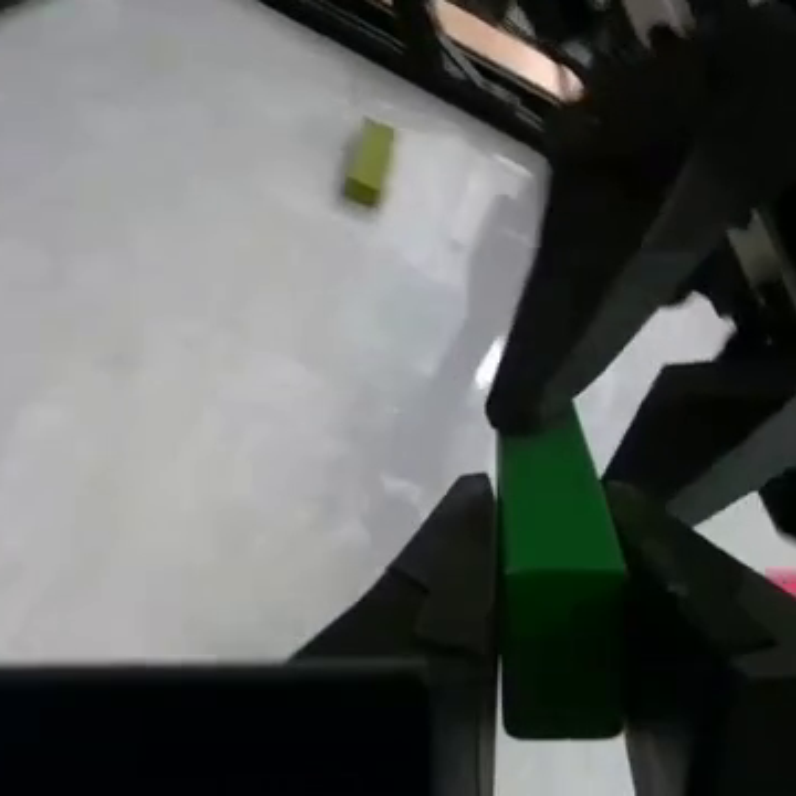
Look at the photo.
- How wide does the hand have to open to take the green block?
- 1.4 cm
